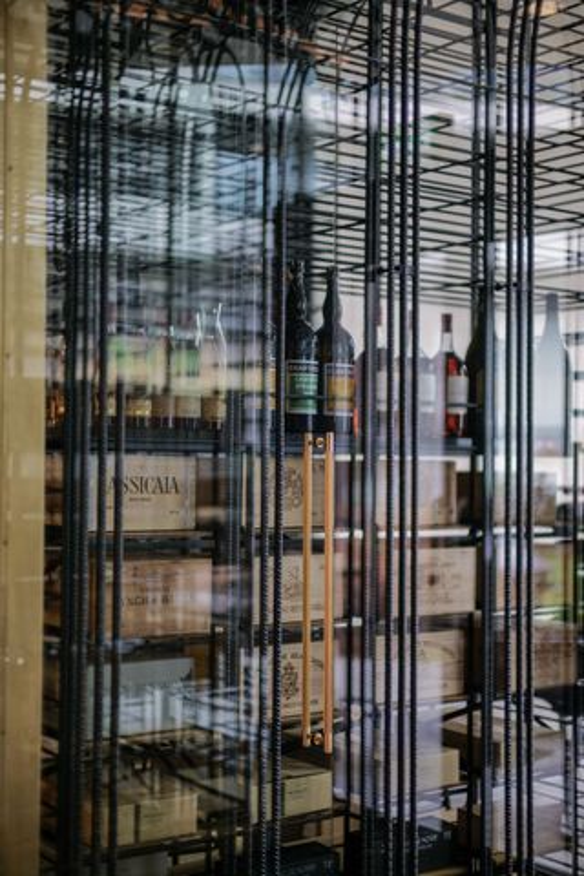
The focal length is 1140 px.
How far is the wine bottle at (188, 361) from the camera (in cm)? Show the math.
Opposite edges: (196, 313), (193, 420)
Actual size ≈ 17.0 cm
Size in pixels = √((196 - 193)² + (420 - 313)²) = 107 px
Depth = focal length × actual size / size in pixels = 1140 × 17.0 / 107 = 181.1 cm
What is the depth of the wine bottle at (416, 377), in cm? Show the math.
Opposite edges: (409, 309), (413, 438)
Actual size ≈ 25.4 cm
Size in pixels = √((413 - 409)² + (438 - 309)²) = 129 px
Depth = focal length × actual size / size in pixels = 1140 × 25.4 / 129 = 224.5 cm
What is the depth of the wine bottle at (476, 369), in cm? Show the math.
Opposite edges: (480, 289), (479, 450)
Actual size ≈ 34.0 cm
Size in pixels = √((480 - 479)² + (450 - 289)²) = 161 px
Depth = focal length × actual size / size in pixels = 1140 × 34.0 / 161 = 240.7 cm
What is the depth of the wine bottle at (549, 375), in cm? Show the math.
Opposite edges: (552, 293), (551, 456)
Actual size ≈ 35.3 cm
Size in pixels = √((552 - 551)² + (456 - 293)²) = 163 px
Depth = focal length × actual size / size in pixels = 1140 × 35.3 / 163 = 246.9 cm
